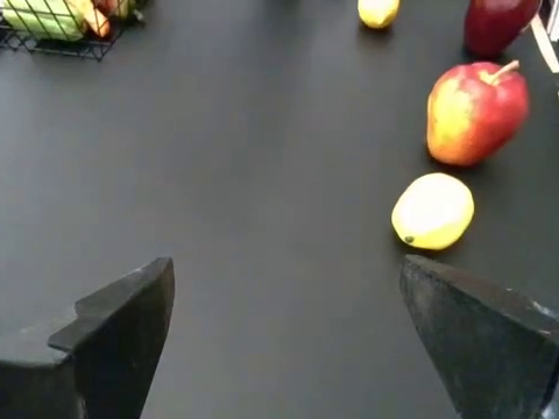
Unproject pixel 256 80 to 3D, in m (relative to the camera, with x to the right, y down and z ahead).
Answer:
(-0.027, -0.151, 0.445)

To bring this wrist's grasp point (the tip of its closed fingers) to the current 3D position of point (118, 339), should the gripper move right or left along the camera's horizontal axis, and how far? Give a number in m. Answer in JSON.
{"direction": "left", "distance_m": 0.034}

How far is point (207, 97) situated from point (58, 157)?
0.172m

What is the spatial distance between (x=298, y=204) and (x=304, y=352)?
13.0 centimetres

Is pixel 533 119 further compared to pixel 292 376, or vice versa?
pixel 533 119

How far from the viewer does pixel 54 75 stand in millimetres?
448

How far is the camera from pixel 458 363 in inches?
3.29

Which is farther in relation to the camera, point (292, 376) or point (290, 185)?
point (290, 185)

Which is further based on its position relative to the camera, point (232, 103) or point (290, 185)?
point (232, 103)

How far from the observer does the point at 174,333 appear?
0.273 m

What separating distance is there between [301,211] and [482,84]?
0.179 m

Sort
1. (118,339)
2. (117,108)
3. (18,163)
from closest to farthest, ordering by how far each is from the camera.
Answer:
(118,339), (18,163), (117,108)

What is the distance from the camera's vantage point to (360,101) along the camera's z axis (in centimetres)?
42.7

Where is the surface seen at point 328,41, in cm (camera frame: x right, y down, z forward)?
(6.3, -21.7, 49.4)

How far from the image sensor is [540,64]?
18.62 inches

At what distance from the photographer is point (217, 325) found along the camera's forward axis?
0.912 feet

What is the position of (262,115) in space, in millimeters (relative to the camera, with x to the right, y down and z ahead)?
(-19, -101, 410)

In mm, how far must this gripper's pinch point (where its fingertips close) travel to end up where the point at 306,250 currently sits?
208

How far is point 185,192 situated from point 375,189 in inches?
6.92

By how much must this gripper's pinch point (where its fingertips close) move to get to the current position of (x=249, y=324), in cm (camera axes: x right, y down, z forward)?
(-2.4, 6.5, 17.0)

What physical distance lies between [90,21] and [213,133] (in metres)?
0.257

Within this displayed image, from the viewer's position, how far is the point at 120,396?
0.074 metres

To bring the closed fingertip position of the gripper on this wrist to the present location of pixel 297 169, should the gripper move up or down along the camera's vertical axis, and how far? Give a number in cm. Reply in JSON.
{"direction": "up", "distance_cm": 5.9}

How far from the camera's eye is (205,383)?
0.254 m

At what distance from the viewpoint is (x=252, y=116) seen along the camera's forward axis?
41.0cm

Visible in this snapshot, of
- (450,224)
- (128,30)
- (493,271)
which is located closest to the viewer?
(450,224)

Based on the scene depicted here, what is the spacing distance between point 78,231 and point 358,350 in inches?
9.91
